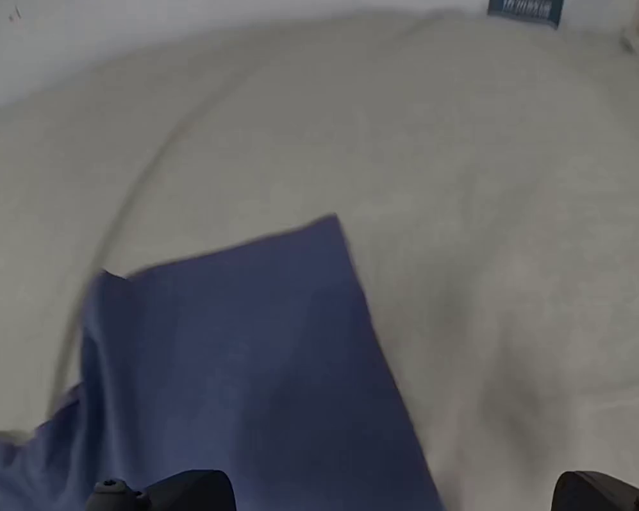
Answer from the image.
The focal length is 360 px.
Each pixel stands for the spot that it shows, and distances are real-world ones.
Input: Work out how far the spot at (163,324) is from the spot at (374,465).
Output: 13.0 cm
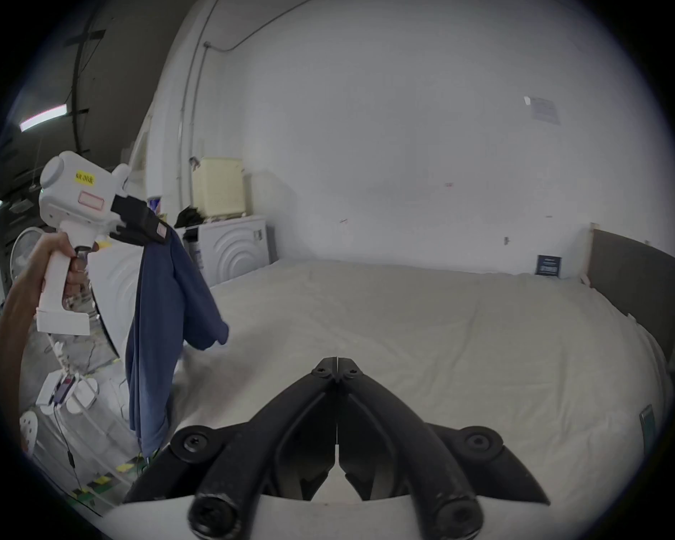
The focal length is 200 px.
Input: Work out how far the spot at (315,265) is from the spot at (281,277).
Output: 24.6 cm
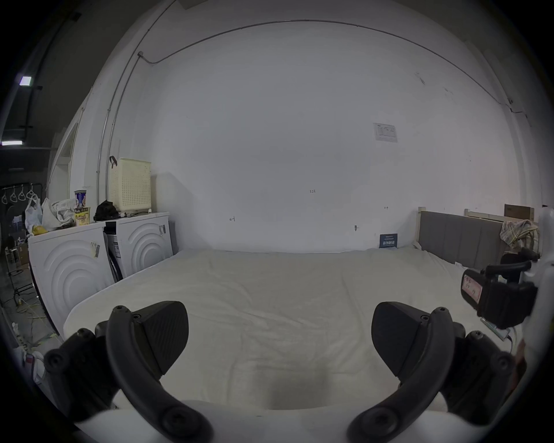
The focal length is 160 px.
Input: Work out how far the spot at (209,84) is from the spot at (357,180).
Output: 167.5 cm
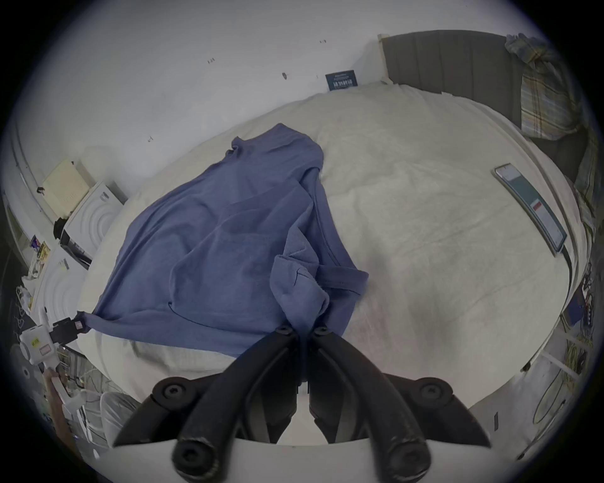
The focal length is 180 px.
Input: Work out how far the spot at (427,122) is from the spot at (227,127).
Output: 104.7 cm
